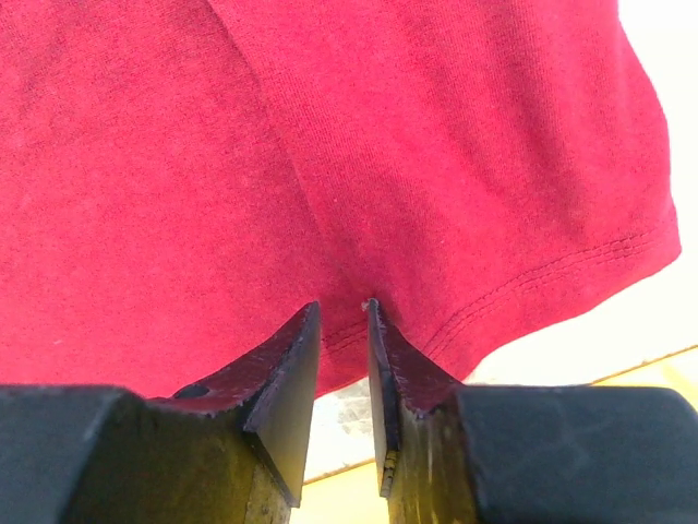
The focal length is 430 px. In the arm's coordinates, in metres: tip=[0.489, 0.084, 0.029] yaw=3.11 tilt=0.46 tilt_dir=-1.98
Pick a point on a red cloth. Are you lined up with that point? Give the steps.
Red cloth: pixel (219, 164)
Going straight down, the gripper lands at: (339, 301)
Offset right in the image ≈ -0.035 m
Offset up in the image ≈ 0.051 m
Image right, in the arm's axes = (cos(yaw), sin(yaw)) = (cos(3.11), sin(3.11)) = (-1.000, 0.032)
Image up, in the arm's axes = (-sin(yaw), cos(yaw)) = (-0.032, -1.000)
Move = offset right × image right + offset up × image up = -0.035 × (-1.000, 0.032) + 0.051 × (-0.032, -1.000) = (0.033, -0.052) m
New position = tip + move = (0.489, 0.084) + (0.033, -0.052) = (0.522, 0.032) m
Distance to move = √(0.033² + (-0.052)²) = 0.062 m
Lined up (within 0.02 m)? 0.062 ≥ 0.02, so no
